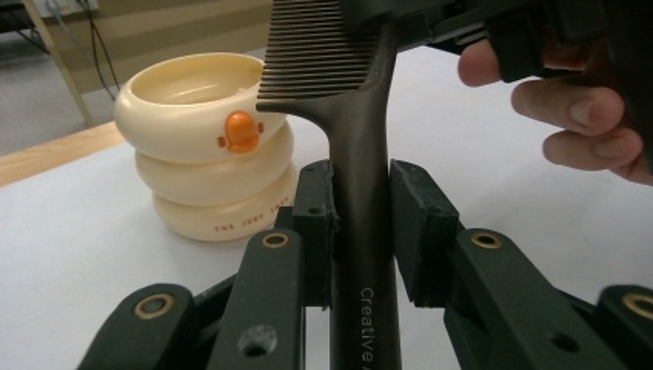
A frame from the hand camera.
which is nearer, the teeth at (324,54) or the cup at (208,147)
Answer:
Should be the teeth.
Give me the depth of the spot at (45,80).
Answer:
224.5 centimetres.
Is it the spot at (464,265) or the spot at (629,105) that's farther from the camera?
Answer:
It would be the spot at (629,105).
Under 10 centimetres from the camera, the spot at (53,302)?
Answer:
No
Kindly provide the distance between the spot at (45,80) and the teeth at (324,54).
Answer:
Somewhere around 293.7 centimetres.
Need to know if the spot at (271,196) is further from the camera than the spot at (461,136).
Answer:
No
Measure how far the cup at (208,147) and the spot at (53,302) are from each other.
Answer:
Somewhere around 13.3 centimetres.
